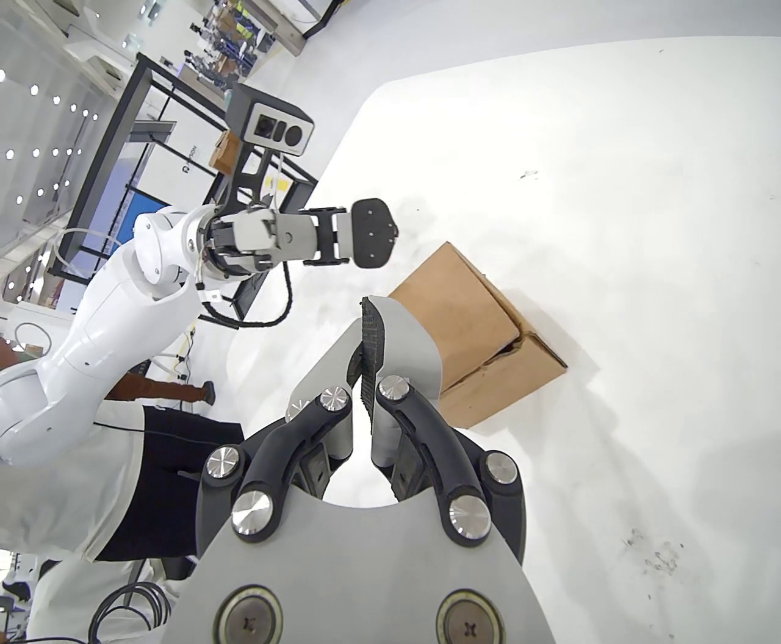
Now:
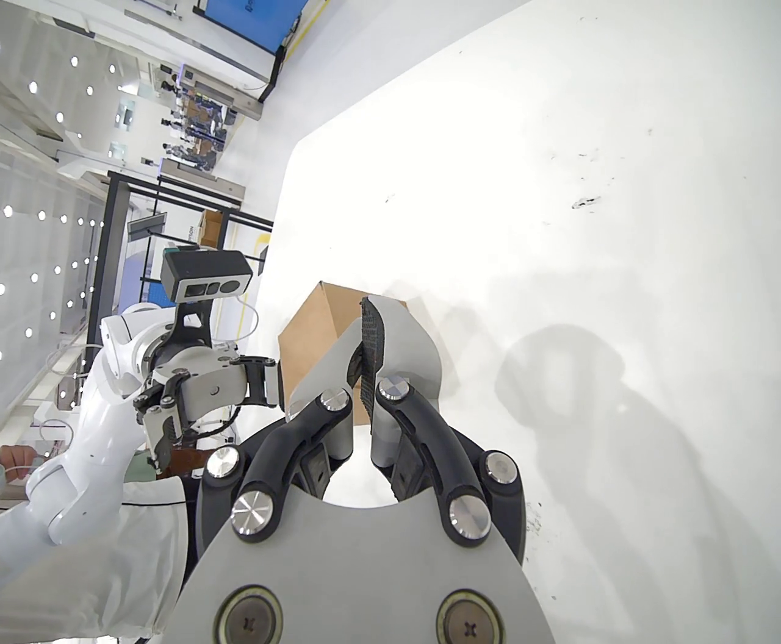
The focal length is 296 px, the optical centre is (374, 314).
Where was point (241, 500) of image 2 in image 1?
on the gripper
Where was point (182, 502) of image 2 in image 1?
[140, 431]
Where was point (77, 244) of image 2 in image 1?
[64, 131]
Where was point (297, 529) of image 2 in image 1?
on the gripper
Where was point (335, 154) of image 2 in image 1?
[436, 107]
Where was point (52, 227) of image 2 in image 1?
[42, 105]
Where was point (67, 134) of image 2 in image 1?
[85, 10]
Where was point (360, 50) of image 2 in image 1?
[427, 19]
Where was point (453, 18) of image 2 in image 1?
[535, 20]
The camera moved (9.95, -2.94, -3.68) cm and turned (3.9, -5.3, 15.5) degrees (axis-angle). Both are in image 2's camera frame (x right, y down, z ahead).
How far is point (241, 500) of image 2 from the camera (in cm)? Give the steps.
Same point in image 1: it moves with the camera, so can't triangulate
Depth by eye ≈ 5.8 cm
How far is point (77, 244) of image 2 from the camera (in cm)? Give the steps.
Same point in image 1: (64, 131)
Lens distortion: too large to triangulate
Depth by eye ≈ 448.5 cm
